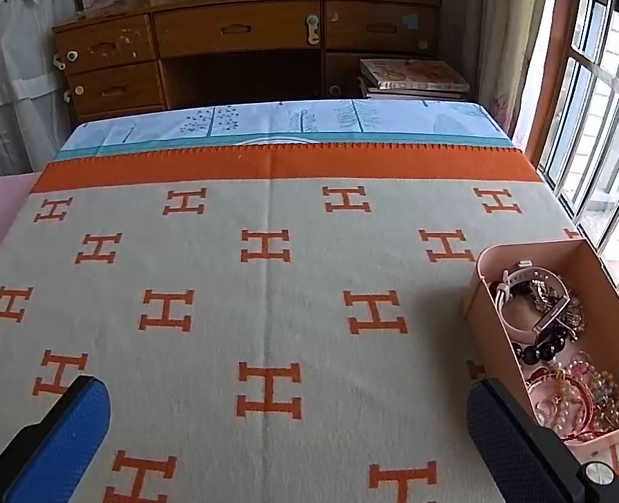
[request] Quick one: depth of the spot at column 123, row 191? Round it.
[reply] around 47 cm
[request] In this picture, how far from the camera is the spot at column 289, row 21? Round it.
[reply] around 108 cm
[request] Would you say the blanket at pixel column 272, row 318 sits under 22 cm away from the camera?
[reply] nope
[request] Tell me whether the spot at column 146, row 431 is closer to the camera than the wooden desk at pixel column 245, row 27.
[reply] yep
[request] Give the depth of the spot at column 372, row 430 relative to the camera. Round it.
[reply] around 27 cm
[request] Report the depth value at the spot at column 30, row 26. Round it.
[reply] around 103 cm
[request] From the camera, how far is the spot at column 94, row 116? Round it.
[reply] around 125 cm
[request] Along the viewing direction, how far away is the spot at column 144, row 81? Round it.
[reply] around 119 cm
